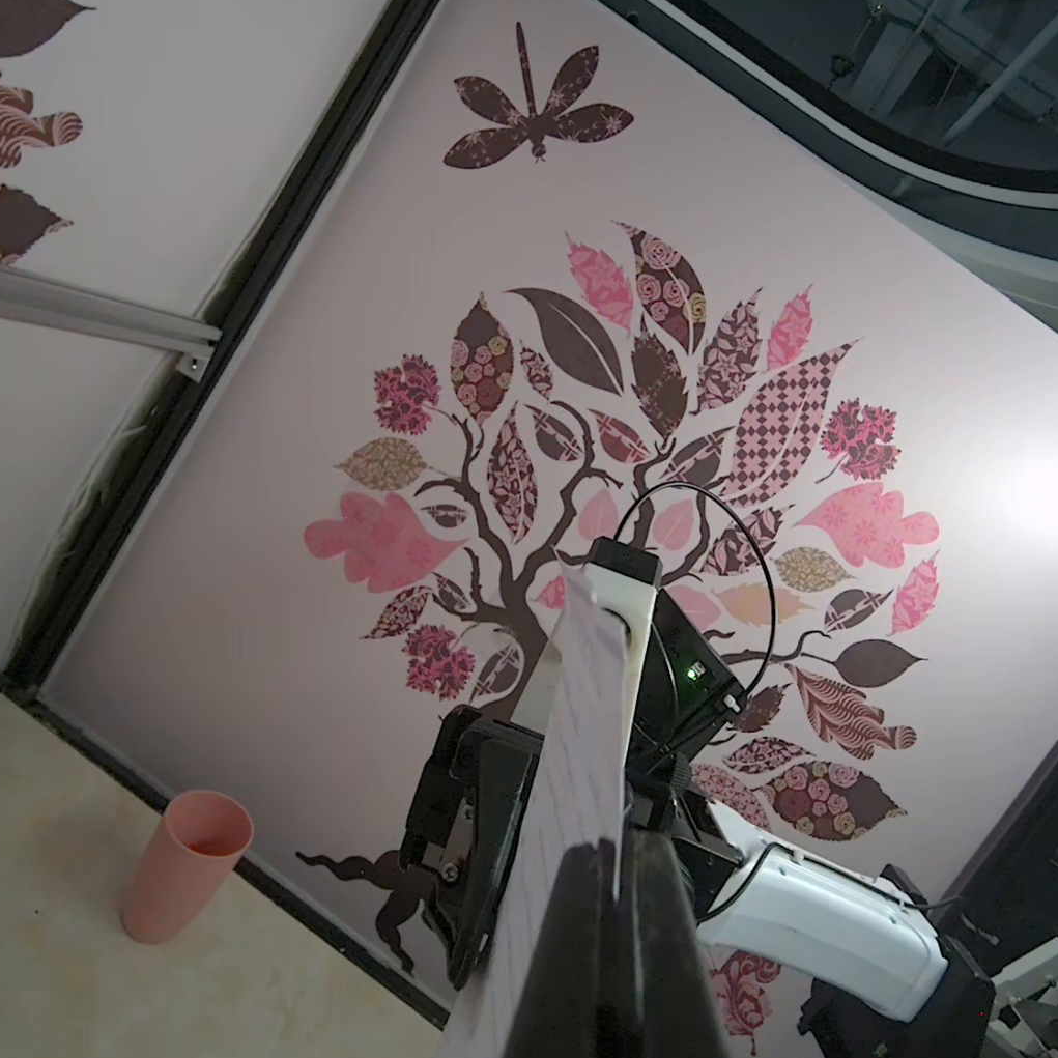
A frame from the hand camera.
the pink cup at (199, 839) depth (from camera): 66 centimetres.
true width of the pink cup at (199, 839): 7 centimetres.
